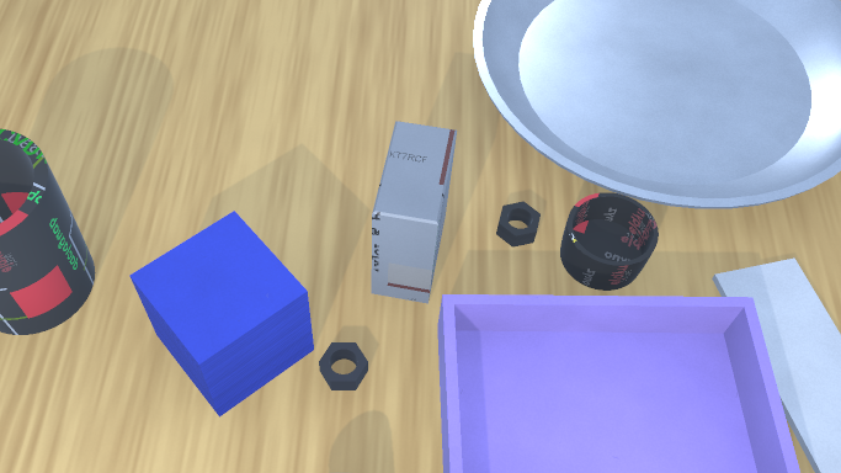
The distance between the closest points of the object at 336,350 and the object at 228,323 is 0.007m.
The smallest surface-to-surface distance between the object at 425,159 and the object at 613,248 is 0.048m.
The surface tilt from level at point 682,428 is 0°.
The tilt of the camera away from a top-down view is 35°.
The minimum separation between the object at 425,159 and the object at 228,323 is 0.033m.
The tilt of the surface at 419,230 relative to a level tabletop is 90°.
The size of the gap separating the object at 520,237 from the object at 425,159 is 0.022m.
